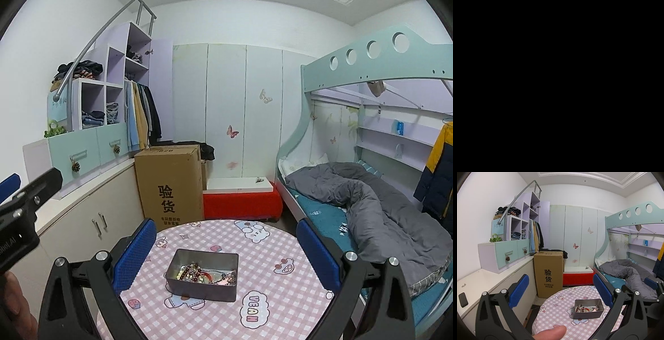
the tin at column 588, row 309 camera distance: 340 mm
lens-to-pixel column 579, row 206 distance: 1649 mm
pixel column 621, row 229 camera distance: 1640 mm
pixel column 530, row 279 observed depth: 1054 mm
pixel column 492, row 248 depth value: 519 mm
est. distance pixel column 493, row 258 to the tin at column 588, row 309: 838 mm
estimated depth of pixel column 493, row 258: 536 mm
